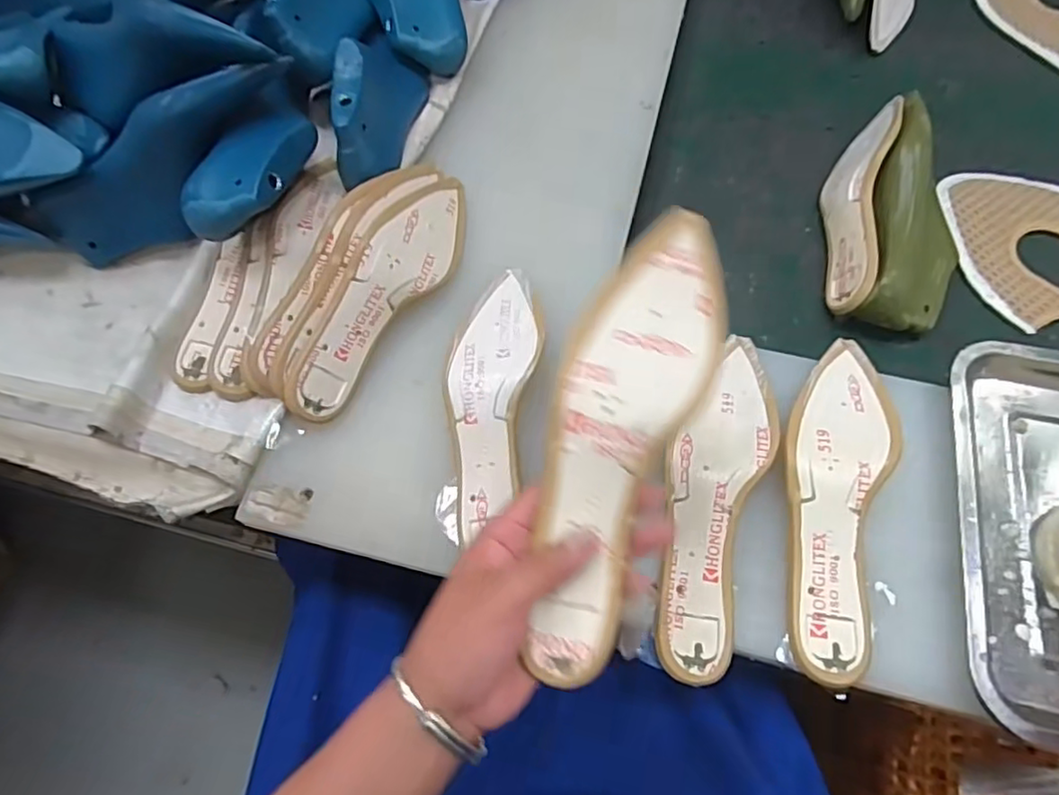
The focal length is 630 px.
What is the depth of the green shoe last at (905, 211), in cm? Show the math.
Endpoints: (918, 92), (878, 326)
Real span ≈ 22.6 cm
Apparent span = √((918 − 878)² + (326 − 92)²) = 237 px
Depth = focal length × real span ÷ apparent span = 630 × 22.6 ÷ 237 = 60.1 cm
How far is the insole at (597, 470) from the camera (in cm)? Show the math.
Endpoints: (696, 213), (527, 669)
Real span ≈ 26.0 cm
Apparent span = √((696 − 527)² + (669 − 213)²) = 486 px
Depth = focal length × real span ÷ apparent span = 630 × 26.0 ÷ 486 = 33.7 cm
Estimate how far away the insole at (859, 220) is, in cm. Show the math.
Endpoints: (879, 111), (845, 315)
Real span ≈ 20.2 cm
Apparent span = √((879 − 845)² + (315 − 111)²) = 207 px
Depth = focal length × real span ÷ apparent span = 630 × 20.2 ÷ 207 = 61.5 cm
